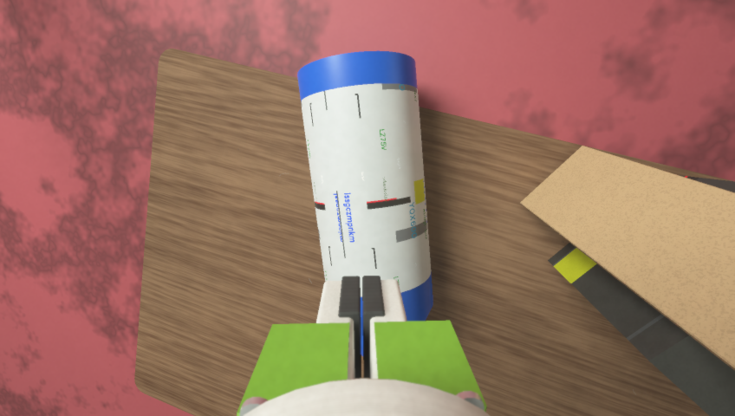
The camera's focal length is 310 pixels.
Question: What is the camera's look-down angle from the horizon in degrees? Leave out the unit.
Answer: 74

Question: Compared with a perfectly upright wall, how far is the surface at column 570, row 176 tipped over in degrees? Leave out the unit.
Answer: 19

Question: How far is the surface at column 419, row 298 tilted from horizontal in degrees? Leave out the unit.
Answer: 53

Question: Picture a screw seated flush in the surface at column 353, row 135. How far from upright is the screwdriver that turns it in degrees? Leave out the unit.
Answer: 5

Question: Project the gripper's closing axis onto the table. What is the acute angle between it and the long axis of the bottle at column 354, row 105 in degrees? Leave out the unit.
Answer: 84

